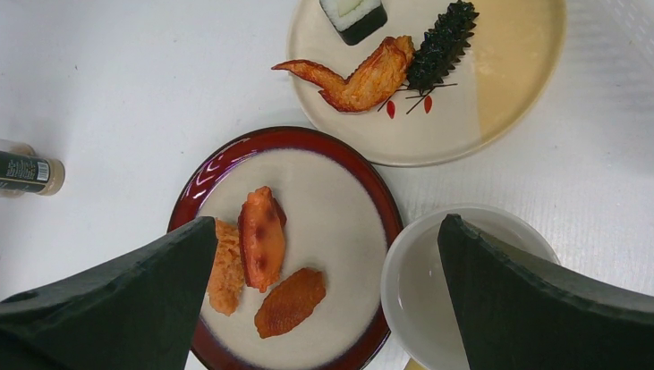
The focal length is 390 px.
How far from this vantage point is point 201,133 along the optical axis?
14.14 inches

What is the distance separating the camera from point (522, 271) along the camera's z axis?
0.09m

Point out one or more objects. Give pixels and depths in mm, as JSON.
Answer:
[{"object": "red-rimmed plate", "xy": [219, 171], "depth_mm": 329}, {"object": "white cup", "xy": [416, 291], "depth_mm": 201}]

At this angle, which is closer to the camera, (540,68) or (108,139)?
(540,68)

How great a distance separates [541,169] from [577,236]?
0.160 ft

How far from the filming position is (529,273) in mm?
88

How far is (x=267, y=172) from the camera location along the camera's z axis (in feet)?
1.05

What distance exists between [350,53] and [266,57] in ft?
0.27

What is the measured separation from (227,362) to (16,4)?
0.51 m

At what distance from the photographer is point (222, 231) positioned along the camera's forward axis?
295mm

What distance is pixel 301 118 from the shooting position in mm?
327

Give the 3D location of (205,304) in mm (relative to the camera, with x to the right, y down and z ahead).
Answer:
(-101, 99, 322)

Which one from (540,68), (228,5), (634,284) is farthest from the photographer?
(228,5)

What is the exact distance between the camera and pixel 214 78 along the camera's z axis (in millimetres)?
363

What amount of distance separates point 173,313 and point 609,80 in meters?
0.29

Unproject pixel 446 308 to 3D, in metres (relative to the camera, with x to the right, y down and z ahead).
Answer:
(0.066, 0.068, 0.212)

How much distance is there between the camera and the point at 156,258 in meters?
0.10

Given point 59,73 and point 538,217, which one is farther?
point 59,73
